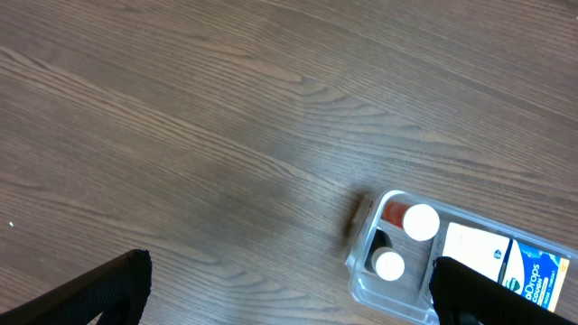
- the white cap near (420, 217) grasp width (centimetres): 3
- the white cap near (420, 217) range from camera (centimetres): 28
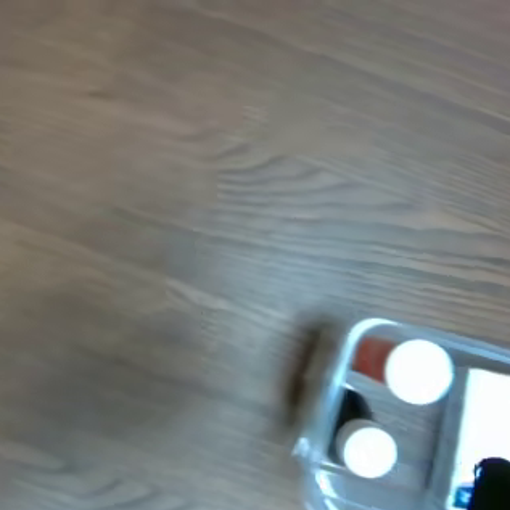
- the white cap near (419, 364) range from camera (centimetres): 28
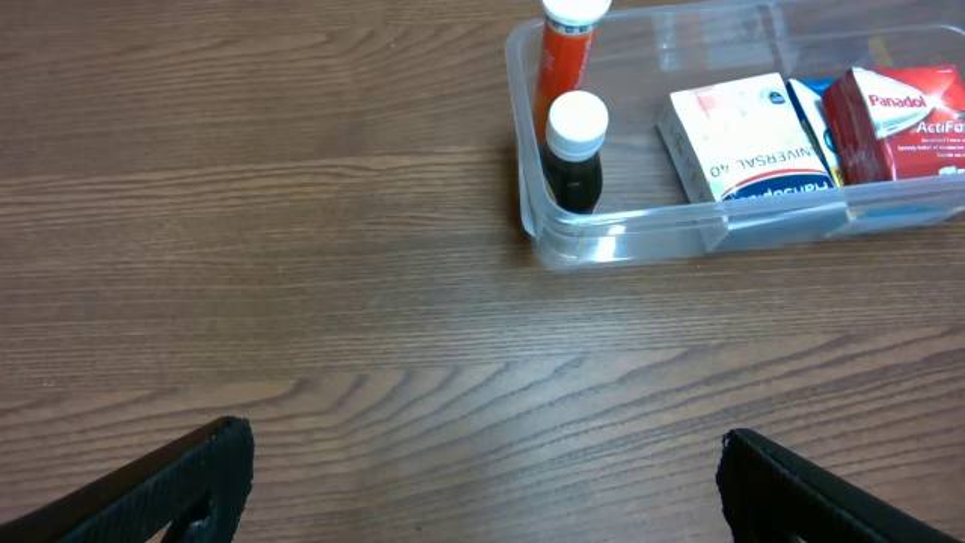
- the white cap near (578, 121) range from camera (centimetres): 24
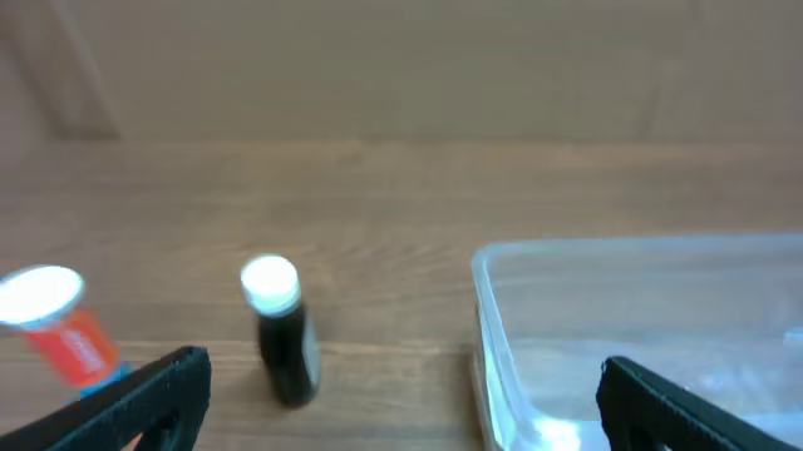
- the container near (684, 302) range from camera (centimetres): 33
